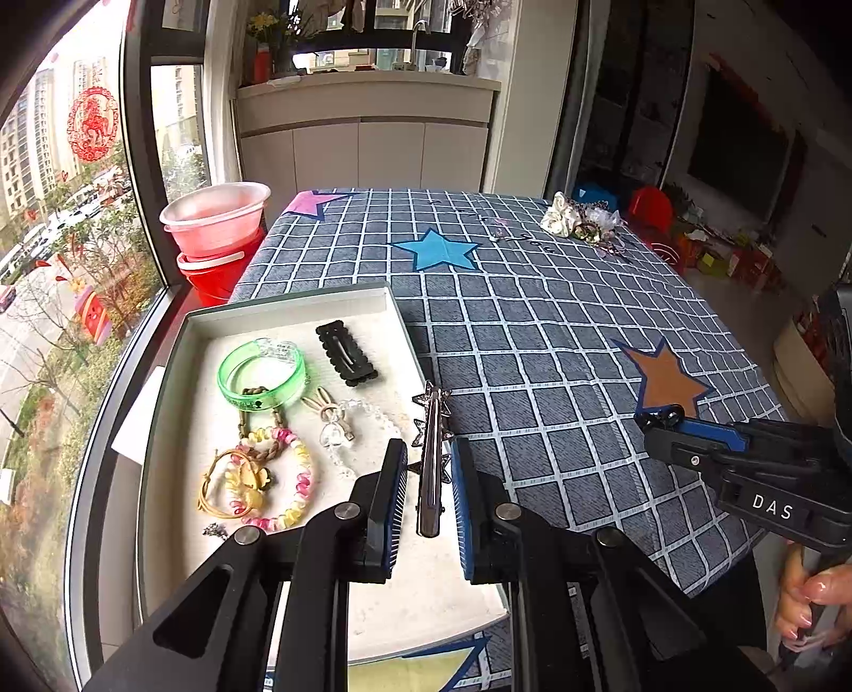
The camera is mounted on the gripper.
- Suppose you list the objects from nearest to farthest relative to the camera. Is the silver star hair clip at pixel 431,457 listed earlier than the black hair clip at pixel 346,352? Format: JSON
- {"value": "yes"}
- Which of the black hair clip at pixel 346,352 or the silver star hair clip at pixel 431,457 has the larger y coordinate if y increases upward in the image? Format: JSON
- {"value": "the black hair clip"}
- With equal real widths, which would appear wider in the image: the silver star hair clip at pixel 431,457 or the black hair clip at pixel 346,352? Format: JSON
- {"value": "the silver star hair clip"}
